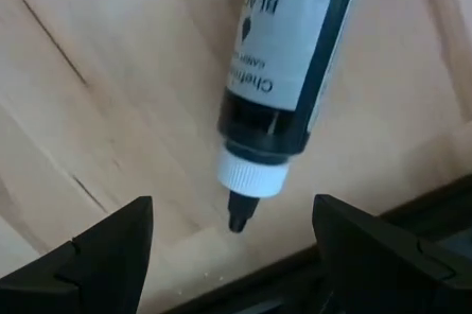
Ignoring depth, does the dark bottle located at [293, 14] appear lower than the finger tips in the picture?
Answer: Nope.
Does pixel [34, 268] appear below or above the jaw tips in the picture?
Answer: Below.
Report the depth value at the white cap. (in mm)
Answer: 126
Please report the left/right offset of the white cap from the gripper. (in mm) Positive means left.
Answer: -7
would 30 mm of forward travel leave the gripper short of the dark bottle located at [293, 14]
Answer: Nope.
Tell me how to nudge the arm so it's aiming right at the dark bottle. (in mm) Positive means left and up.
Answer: -14, 59
